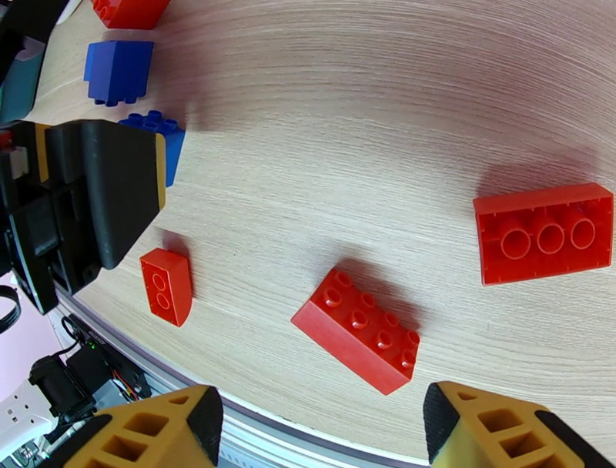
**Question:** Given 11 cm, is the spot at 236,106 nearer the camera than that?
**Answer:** No

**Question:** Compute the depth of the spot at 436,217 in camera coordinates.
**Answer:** That's 13.8 cm.

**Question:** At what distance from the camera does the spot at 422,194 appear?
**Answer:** 13.7 cm.

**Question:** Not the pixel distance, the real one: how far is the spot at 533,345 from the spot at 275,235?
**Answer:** Around 15.6 cm, point to point.

